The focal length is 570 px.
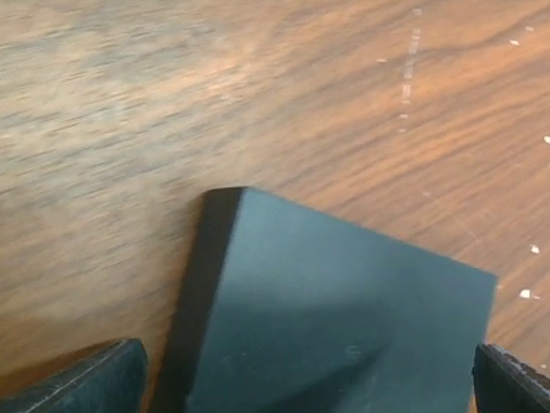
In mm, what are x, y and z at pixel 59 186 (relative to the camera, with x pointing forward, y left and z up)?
(148, 53, 4)

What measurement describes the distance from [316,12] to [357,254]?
79 mm

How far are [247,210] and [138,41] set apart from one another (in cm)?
5.4

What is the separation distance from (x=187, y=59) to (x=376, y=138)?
0.068 m

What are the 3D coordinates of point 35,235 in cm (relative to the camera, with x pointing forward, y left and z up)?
(14.6, 5.8, -0.7)

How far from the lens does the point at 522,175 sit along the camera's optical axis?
0.231m

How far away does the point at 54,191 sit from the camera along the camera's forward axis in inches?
5.82

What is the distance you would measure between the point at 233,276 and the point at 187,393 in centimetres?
3.0

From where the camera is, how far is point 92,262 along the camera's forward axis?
0.496 ft

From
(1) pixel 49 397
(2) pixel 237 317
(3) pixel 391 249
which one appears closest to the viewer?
(1) pixel 49 397

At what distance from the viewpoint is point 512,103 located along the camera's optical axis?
0.748 ft

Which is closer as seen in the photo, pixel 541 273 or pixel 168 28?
pixel 168 28

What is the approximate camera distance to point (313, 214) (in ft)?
0.504

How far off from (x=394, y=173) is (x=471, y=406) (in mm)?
100

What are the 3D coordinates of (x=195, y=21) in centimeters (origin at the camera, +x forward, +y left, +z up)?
(16.6, 2.1, 5.1)

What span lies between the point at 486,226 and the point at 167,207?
0.128 m

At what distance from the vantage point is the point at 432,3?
0.681ft

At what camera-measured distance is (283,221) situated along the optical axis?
0.489ft

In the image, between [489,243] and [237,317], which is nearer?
[237,317]

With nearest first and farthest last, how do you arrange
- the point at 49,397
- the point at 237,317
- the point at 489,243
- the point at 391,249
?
the point at 49,397, the point at 237,317, the point at 391,249, the point at 489,243

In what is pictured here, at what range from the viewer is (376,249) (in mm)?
164

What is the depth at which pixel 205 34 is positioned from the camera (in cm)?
16.7

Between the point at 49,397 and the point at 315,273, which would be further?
the point at 315,273
